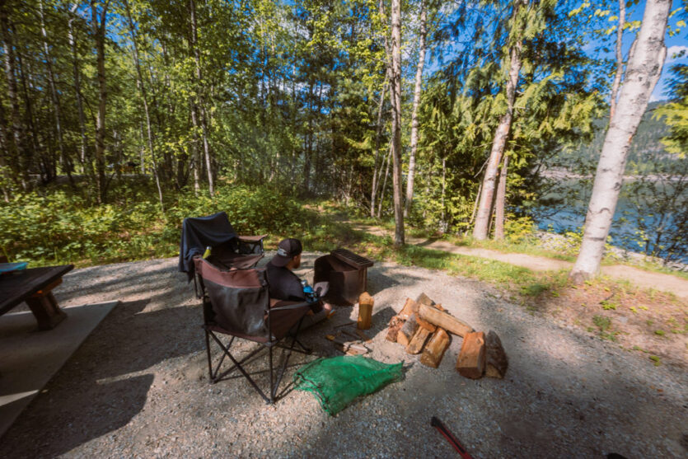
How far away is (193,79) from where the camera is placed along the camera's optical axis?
323 inches

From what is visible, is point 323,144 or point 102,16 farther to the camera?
point 323,144

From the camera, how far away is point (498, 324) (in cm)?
370

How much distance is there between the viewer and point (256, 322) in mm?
2215

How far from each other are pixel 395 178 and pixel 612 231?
8.22 metres

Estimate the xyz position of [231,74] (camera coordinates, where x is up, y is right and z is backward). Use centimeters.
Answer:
(653, -476, -995)

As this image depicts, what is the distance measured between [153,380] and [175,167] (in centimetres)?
2598

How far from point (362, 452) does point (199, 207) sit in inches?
324

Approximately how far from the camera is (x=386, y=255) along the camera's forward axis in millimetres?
6875

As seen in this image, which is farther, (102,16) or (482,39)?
(482,39)

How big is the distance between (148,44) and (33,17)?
315 cm

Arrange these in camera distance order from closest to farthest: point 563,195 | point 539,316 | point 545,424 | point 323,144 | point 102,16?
point 545,424 → point 539,316 → point 102,16 → point 563,195 → point 323,144

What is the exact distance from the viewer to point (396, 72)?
617 centimetres

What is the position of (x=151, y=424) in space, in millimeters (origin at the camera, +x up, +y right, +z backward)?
(-1661, -1640, -2008)

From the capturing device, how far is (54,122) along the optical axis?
11703 millimetres

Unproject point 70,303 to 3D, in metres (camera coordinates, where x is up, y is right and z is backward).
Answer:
(-1.20, -4.41, -3.81)

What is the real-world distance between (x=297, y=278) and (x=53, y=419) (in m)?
2.33

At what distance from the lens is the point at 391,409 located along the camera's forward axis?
2223 millimetres

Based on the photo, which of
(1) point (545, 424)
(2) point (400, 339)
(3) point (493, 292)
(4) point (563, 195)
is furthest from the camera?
(4) point (563, 195)

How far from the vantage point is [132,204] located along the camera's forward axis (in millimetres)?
8508

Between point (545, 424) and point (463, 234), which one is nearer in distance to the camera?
point (545, 424)

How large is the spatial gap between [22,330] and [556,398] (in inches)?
250

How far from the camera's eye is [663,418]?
2.21m
